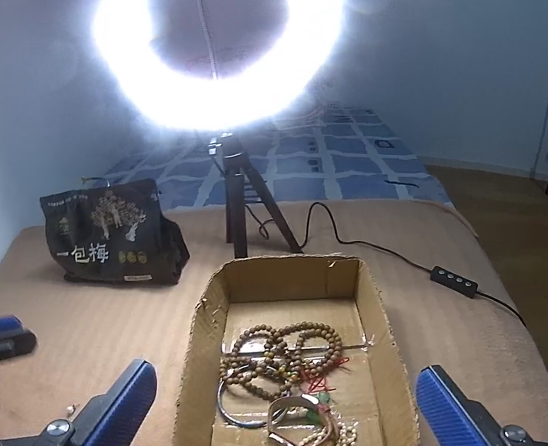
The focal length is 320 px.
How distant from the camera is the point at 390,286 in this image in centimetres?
38.5

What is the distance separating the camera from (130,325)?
0.361m

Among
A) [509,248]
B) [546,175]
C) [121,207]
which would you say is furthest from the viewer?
[546,175]

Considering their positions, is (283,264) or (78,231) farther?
(78,231)

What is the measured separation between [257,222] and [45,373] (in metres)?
0.413

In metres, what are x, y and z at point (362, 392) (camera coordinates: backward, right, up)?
(-0.259, 0.085, -0.158)

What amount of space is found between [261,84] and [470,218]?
120.9cm

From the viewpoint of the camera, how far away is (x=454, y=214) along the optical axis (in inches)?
21.07

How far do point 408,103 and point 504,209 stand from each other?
728 millimetres

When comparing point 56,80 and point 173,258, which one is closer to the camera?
point 173,258

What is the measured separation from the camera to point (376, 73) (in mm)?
1414

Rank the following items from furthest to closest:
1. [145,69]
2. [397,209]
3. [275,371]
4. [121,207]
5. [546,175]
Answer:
[546,175] → [397,209] → [121,207] → [145,69] → [275,371]

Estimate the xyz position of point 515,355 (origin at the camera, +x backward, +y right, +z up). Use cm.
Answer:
(-26.2, 28.4, -14.2)

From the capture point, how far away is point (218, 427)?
0.774ft

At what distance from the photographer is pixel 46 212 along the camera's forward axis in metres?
0.413

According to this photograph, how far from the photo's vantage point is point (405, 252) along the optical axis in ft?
1.459

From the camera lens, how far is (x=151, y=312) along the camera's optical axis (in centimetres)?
38.0

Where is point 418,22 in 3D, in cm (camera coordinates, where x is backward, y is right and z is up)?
(-122.4, 69.2, 103.9)

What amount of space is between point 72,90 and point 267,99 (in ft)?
2.710

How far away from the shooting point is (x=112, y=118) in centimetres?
100.9

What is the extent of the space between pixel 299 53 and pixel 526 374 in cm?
42.1

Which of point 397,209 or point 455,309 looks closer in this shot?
point 455,309

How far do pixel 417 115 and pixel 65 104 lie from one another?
1.581m
